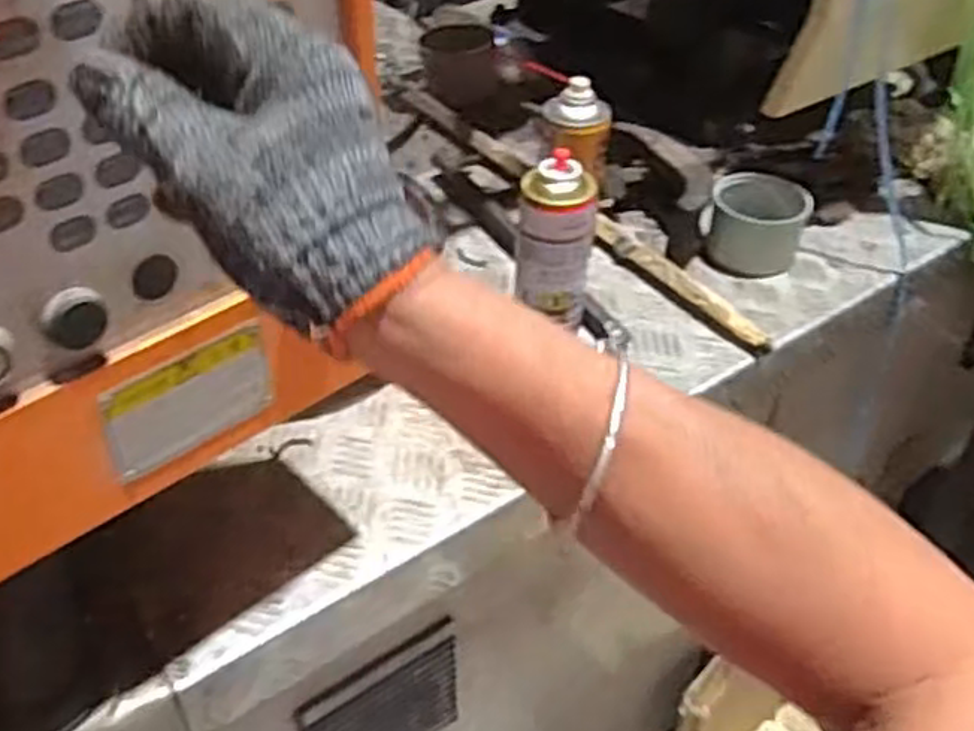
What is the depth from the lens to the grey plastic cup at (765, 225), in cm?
96.5
